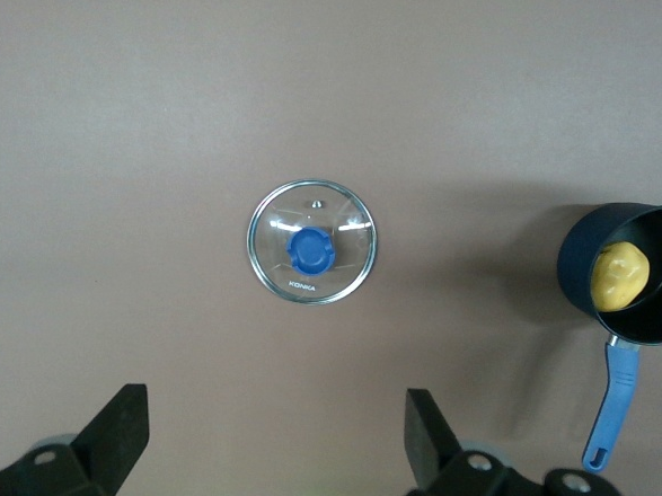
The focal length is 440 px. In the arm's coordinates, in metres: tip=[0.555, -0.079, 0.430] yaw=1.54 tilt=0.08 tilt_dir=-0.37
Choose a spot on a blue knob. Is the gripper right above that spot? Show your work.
Blue knob: pixel (309, 248)
Spot straight below the gripper: (304, 247)
Gap right in the image ≈ 0.005 m
Gap up in the image ≈ -0.002 m
Image right, in the arm's axes = (cos(yaw), sin(yaw)) = (cos(1.54), sin(1.54)) = (0.031, 1.000)
Image up, in the arm's axes = (-sin(yaw), cos(yaw)) = (-1.000, 0.031)
Move = gap right · image right + gap up · image up = 0.005 · (0.031, 1.000) + (-0.002) · (-1.000, 0.031) = (0.002, 0.005) m
New position = tip + move = (0.555, -0.079) + (0.002, 0.005) = (0.557, -0.074) m
Distance to move = √(0.002² + 0.005²) = 0.005 m
Lined up (within 0.02 m)? 0.005 < 0.02, so yes
